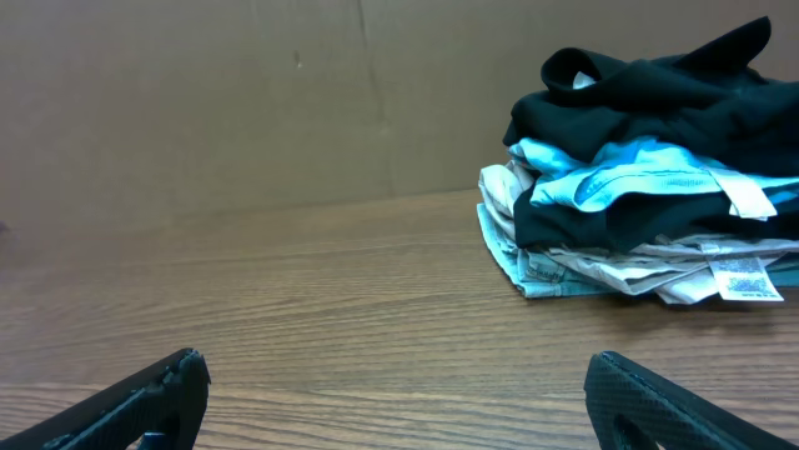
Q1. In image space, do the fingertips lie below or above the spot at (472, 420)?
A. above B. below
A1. A

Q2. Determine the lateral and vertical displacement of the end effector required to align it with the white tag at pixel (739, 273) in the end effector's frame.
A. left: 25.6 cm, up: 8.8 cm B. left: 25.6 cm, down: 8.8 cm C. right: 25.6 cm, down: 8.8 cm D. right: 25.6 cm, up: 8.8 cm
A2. C

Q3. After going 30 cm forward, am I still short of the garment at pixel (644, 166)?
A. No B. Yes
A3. A

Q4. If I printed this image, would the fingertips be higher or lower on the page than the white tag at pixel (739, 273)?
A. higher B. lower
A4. B

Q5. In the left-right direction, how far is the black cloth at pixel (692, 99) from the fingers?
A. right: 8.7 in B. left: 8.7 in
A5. A

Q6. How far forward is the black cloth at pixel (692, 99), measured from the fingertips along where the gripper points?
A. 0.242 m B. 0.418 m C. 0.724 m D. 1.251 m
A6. A

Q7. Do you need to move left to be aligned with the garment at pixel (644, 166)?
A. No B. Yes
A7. A

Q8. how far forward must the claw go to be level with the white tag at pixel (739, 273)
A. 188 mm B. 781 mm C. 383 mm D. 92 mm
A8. A

